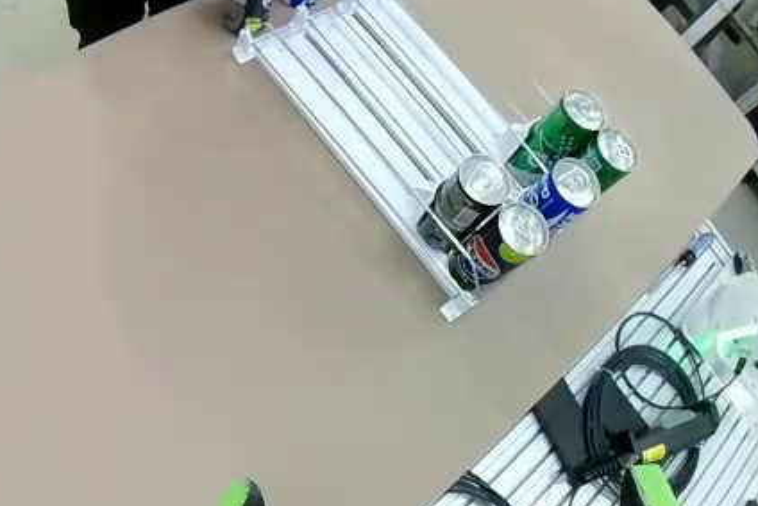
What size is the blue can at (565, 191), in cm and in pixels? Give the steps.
Physical size ~ 6.2 cm
Endpoints: (541, 212), (590, 170)
Apparent size = sqrt((590 - 541)**2 + (212 - 170)**2) = 65 px
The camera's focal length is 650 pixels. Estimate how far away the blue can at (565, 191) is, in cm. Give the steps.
Distance from the camera = focal length * physical size / apparent size = 650 * 6.2 / 65 = 62.0 cm
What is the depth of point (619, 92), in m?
0.861
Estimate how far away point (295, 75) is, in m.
0.674
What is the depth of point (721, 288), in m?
0.985
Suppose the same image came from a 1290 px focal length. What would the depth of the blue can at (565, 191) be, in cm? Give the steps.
Distance from the camera = focal length * physical size / apparent size = 1290 * 6.2 / 65 = 123.0 cm
